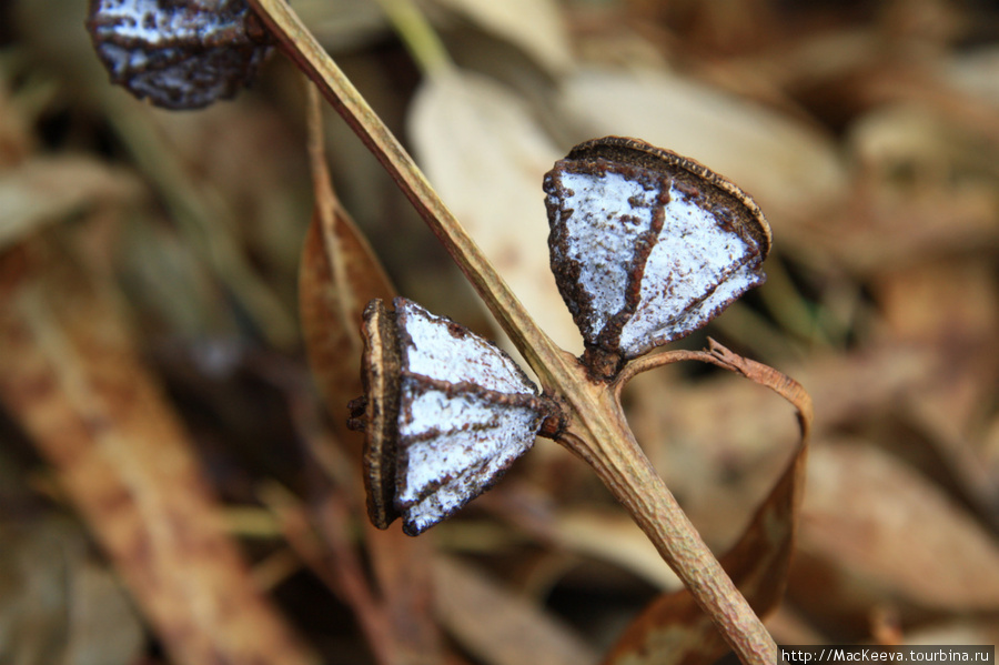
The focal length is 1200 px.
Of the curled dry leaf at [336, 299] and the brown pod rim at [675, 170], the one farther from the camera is the curled dry leaf.
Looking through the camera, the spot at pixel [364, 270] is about 4.7 inches away.
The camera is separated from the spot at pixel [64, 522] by 6.2 inches.
